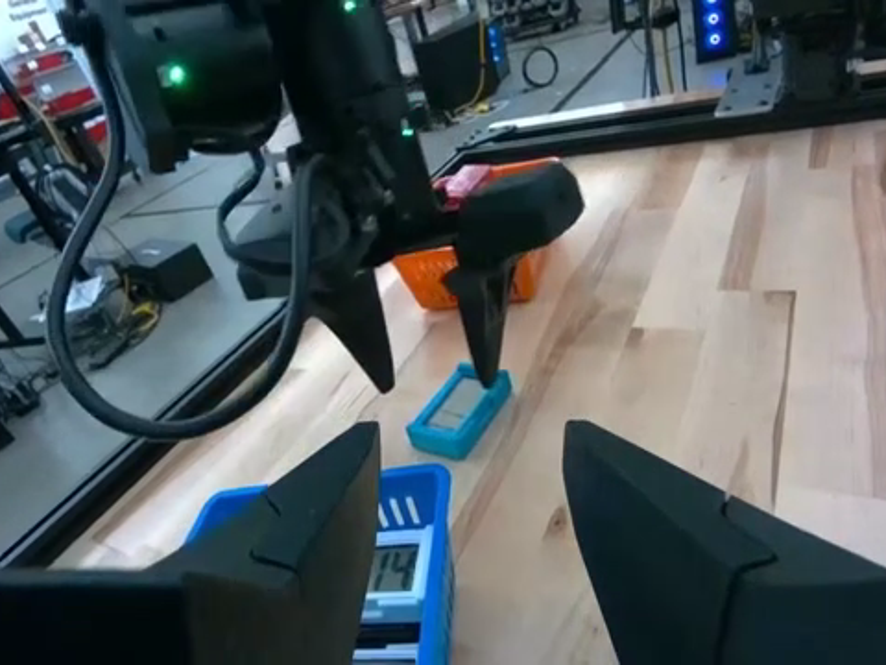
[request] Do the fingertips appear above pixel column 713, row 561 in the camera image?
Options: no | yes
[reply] yes
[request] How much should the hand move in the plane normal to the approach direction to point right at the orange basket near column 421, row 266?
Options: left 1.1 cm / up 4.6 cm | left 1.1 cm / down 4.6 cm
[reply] left 1.1 cm / down 4.6 cm
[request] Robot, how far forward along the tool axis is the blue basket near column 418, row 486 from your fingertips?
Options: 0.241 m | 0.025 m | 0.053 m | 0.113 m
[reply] 0.113 m
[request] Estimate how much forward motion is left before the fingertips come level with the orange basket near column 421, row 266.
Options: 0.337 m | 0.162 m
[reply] 0.337 m
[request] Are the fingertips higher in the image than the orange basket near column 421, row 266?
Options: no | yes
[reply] no
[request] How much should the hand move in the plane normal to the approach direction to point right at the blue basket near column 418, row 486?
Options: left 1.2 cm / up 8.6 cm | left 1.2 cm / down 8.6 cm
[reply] left 1.2 cm / down 8.6 cm
